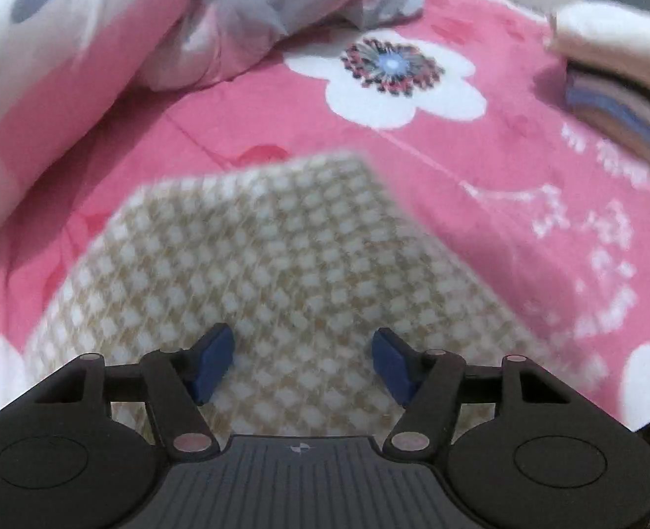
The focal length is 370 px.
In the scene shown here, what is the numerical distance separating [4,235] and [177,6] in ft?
0.978

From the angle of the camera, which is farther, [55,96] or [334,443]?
[55,96]

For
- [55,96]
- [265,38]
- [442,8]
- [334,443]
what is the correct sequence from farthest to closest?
[442,8] → [265,38] → [55,96] → [334,443]

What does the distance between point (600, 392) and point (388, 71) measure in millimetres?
416

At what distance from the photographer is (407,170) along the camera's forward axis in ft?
1.080

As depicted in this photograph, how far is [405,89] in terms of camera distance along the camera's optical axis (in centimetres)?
39.5

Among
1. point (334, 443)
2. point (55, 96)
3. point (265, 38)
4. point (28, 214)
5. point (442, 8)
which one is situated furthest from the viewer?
point (442, 8)

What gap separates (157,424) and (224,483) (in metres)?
0.024

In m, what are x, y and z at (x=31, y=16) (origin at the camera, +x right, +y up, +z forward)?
(-0.209, 0.178, 0.151)

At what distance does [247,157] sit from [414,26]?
380mm

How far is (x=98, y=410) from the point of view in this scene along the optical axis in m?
0.067

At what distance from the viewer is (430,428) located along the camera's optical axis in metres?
0.071

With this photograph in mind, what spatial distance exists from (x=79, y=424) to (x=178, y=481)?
2.8cm

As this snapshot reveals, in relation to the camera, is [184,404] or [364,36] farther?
[364,36]

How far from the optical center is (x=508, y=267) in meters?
0.275

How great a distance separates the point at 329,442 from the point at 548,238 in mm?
304

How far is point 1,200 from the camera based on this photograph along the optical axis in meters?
0.223

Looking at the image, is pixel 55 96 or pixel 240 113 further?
pixel 240 113

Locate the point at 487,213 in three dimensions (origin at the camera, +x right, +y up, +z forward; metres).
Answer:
(0.146, 0.044, 0.303)

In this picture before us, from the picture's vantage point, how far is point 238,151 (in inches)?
13.31

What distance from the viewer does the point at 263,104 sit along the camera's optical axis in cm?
37.7

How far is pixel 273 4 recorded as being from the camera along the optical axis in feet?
1.118

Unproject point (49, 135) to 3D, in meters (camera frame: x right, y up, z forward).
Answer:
(-0.233, 0.108, 0.234)
